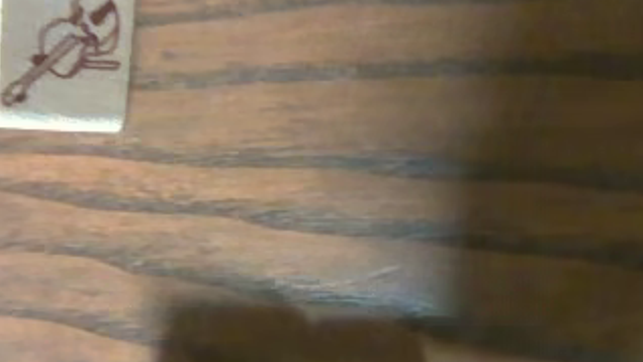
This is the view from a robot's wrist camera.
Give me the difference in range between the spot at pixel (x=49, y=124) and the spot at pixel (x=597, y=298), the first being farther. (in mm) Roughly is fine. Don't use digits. twenty millimetres
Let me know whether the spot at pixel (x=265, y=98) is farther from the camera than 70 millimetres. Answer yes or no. yes
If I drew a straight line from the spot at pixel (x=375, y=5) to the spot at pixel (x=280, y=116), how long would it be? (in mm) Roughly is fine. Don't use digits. twenty-six millimetres
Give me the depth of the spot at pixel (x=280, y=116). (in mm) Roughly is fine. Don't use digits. one hundred twenty-four millimetres
